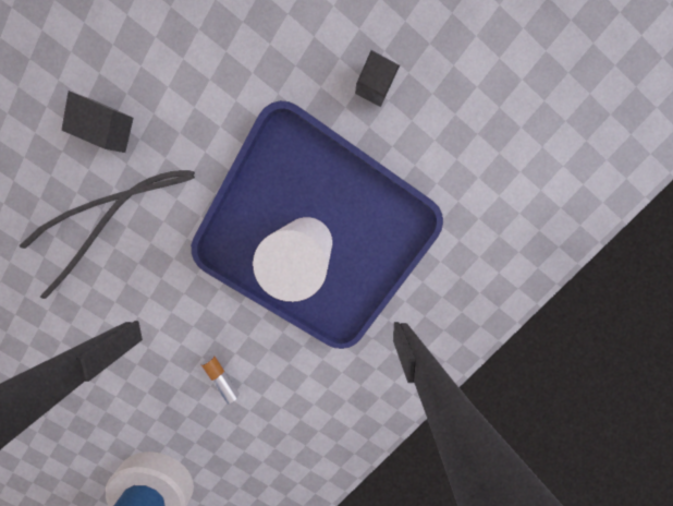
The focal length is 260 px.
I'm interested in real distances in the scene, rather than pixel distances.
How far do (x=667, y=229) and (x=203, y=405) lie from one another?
80.2 cm

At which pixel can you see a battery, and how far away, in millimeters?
(220, 380), 260 millimeters

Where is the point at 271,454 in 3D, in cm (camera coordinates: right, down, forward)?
(-7.4, 22.9, 29.6)

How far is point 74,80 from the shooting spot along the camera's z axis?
213mm

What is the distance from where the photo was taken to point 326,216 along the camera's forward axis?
0.755ft

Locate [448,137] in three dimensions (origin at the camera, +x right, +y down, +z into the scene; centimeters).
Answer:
(9.3, -9.6, 21.6)

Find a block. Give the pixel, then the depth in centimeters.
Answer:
(96,122), 20.1 centimeters

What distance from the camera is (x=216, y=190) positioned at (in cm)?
23.0

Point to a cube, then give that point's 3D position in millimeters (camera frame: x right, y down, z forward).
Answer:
(376, 77), at (29, -126, 186)

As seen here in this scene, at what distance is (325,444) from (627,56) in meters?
0.448

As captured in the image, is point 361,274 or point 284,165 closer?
point 284,165

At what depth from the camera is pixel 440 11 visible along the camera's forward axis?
7.71 inches

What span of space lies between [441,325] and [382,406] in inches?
4.32

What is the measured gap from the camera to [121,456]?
0.302 meters

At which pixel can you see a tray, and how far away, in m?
(331, 193), 0.226 m

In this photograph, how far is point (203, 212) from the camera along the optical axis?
235mm

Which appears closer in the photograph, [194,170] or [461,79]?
[461,79]

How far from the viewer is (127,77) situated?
211mm

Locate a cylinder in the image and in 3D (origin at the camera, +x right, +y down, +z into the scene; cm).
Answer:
(294,260), at (-2.6, 0.4, 15.7)

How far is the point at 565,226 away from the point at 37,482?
645 mm

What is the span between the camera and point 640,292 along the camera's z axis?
1.464 ft
